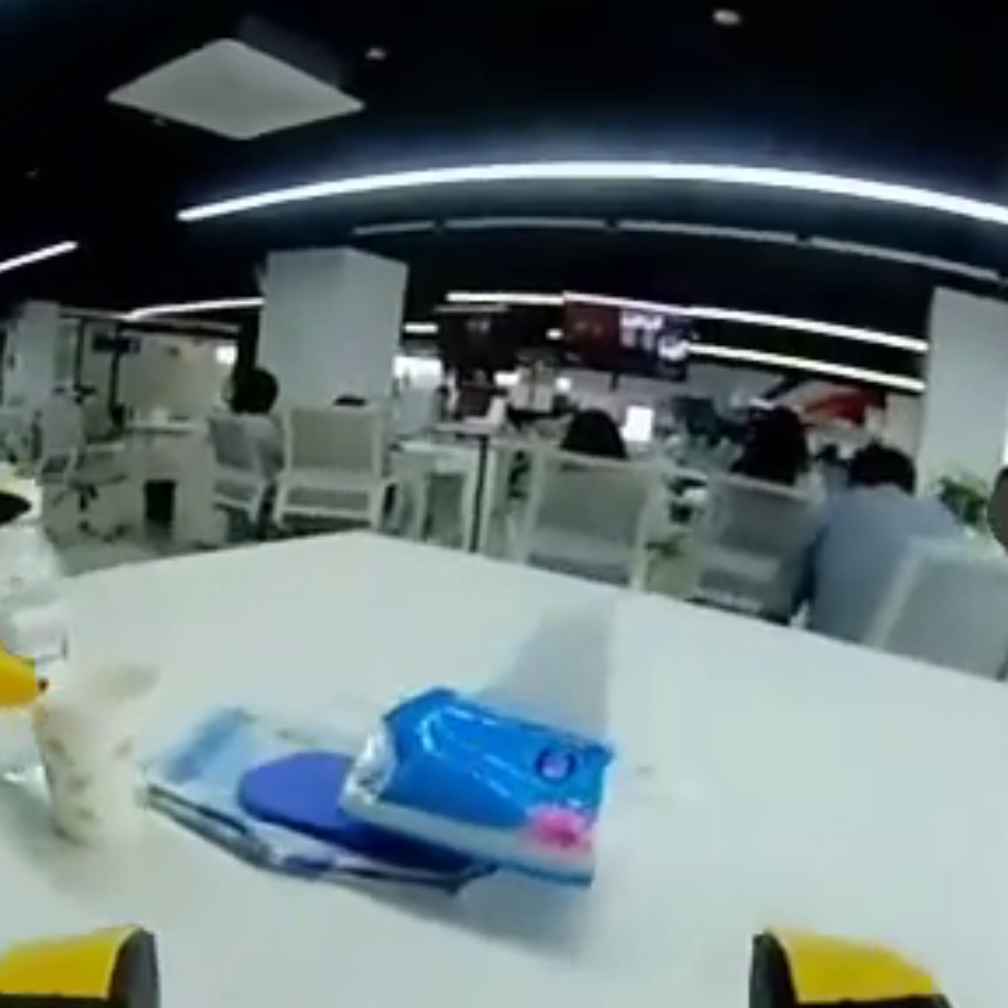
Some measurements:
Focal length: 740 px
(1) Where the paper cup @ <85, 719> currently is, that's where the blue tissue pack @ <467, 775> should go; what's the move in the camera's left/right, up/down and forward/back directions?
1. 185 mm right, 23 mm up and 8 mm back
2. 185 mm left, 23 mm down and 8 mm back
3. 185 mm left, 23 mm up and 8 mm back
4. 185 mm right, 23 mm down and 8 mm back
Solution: 3
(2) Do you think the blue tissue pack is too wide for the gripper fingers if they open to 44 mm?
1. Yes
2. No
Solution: 1
